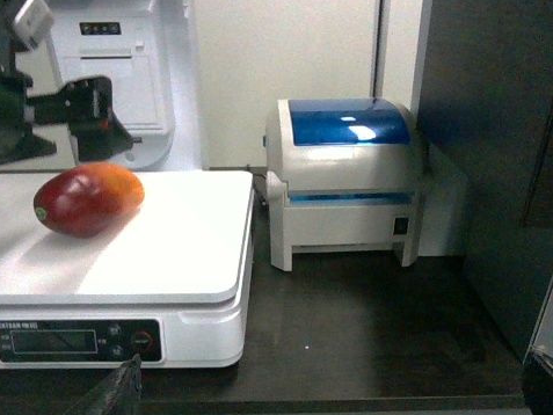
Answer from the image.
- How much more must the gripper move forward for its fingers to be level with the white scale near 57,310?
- 21.5 cm
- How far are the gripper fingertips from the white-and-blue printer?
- 41.6 cm
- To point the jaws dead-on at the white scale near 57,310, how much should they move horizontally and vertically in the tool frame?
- Left: 18.5 cm, then down: 13.9 cm
